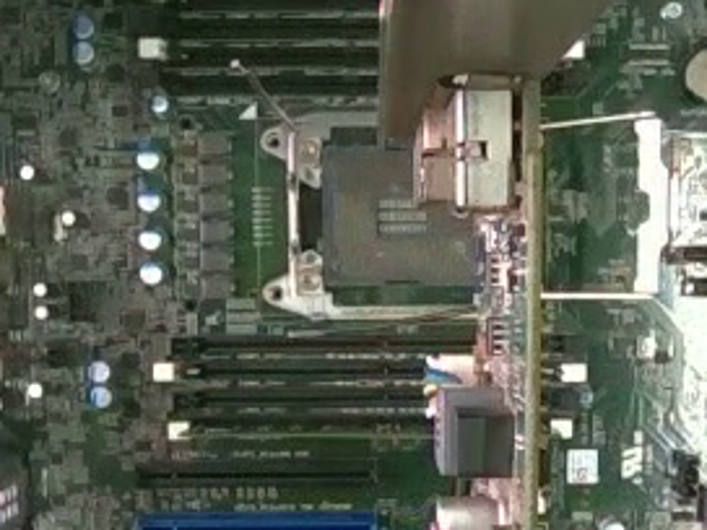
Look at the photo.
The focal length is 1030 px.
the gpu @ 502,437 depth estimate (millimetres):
135
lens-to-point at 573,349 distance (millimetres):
379
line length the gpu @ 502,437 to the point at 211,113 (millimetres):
274
